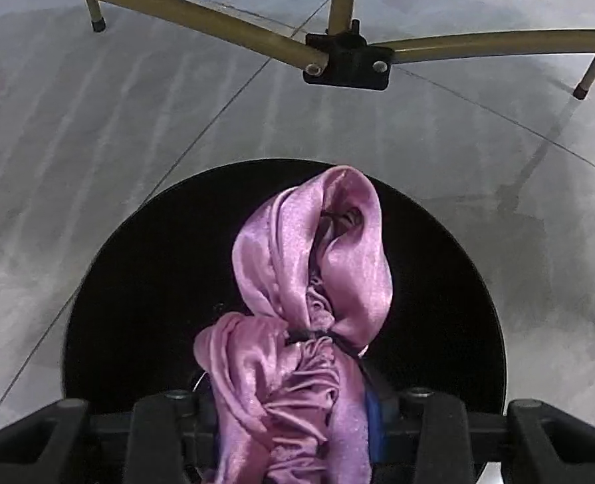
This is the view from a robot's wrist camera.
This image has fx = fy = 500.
What distance is point 177,431 from the camera at?
(A) 9cm
(B) 18cm
(C) 39cm
(D) 4cm
(A)

What depth does the camera see the open black bin located at 438,286 at?
(A) 14cm
(B) 28cm
(B)

Along the viewing direction, how far away is point 237,339?
(A) 12cm
(B) 16cm
(A)

How much farther into the scene does point 77,48 lie than point 159,298?
(A) 42cm
(B) 90cm
(A)

